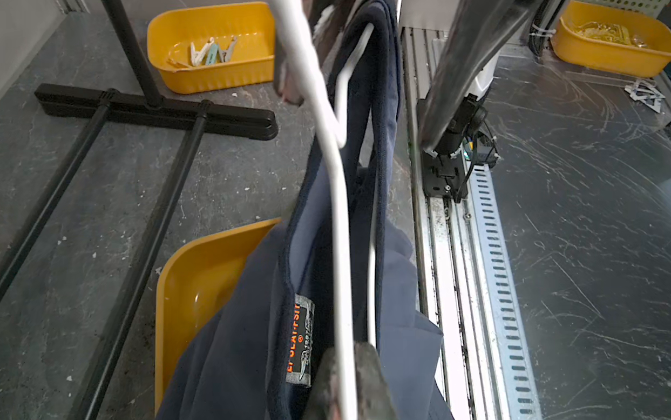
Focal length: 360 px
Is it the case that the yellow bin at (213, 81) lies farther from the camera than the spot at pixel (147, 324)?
yes

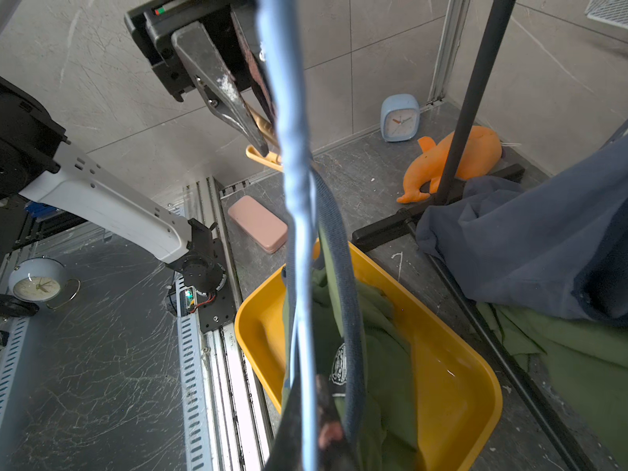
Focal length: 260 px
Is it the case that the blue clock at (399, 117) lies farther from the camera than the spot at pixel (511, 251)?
yes

